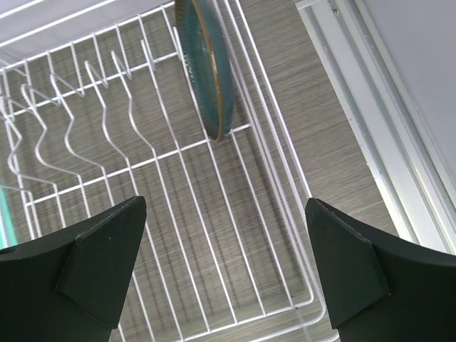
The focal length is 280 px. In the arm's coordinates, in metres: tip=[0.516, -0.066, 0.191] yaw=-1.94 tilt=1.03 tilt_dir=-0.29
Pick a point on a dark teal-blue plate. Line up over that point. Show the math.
Dark teal-blue plate: pixel (201, 21)
Spot straight below the gripper: (244, 209)
Offset right in the picture ≈ -0.022 m
Offset up in the picture ≈ 0.132 m
Picture right, in the arm's axes = (cos(yaw), sin(yaw)) = (cos(-1.94), sin(-1.94)) = (-0.361, -0.933)
Picture up, in the arm's axes = (-sin(yaw), cos(yaw)) = (0.933, -0.361)
Move = offset right × picture right + offset up × picture up = -0.022 × (-0.361, -0.933) + 0.132 × (0.933, -0.361) = (0.131, -0.027) m
Goal = tip + move = (0.516, -0.066) + (0.131, -0.027) = (0.647, -0.093) m
Length of the move = √(0.131² + (-0.027)²) = 0.134 m
Lined up before moving (within 0.02 m)? 0.134 ≥ 0.02, so no
